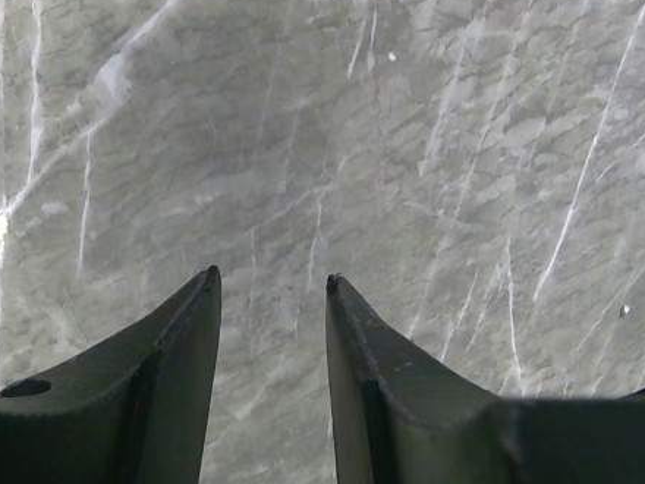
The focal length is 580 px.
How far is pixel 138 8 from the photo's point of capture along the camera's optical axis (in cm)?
20.8

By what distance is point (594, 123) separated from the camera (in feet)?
1.043

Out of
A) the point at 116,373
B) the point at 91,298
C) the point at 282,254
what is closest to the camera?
the point at 116,373

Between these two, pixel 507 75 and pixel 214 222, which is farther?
pixel 507 75

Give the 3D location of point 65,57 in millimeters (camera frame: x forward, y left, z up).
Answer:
(203, 95, 68)

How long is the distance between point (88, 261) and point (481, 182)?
195 mm

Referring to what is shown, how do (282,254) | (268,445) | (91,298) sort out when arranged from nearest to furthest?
1. (91,298)
2. (282,254)
3. (268,445)

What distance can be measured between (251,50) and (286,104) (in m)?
0.027

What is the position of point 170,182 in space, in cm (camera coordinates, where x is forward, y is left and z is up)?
(23.5, 6.3, 2.5)

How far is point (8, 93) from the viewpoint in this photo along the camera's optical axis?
20.0 centimetres

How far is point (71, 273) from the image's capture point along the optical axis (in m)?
0.231

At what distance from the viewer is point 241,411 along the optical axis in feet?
0.945

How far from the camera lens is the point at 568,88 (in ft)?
0.992

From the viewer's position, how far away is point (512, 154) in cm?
30.2

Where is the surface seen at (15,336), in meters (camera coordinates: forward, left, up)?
(0.231, 0.126, -0.039)

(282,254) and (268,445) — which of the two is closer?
(282,254)

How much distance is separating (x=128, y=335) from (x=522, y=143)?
0.836 feet

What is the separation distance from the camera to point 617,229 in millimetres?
354

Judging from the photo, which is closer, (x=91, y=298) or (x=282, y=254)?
(x=91, y=298)

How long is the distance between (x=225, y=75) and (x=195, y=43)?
17 mm

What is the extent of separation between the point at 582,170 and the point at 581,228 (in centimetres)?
3.5

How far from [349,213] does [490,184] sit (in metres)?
0.082

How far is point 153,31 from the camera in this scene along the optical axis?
21.3 cm
